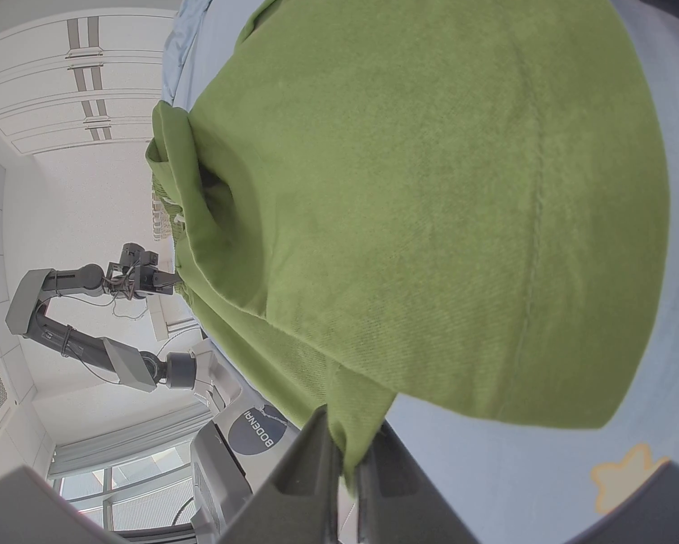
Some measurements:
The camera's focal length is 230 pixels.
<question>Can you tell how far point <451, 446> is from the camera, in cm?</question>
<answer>About 8.6 cm.</answer>
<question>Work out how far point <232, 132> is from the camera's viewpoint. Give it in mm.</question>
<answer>About 139 mm.</answer>
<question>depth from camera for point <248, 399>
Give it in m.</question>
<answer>About 0.292 m.</answer>
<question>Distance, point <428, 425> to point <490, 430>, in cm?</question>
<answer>About 3.1 cm.</answer>
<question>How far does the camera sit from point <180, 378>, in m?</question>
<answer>About 0.413 m.</answer>
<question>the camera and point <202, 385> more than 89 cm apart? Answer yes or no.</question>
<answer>No.</answer>
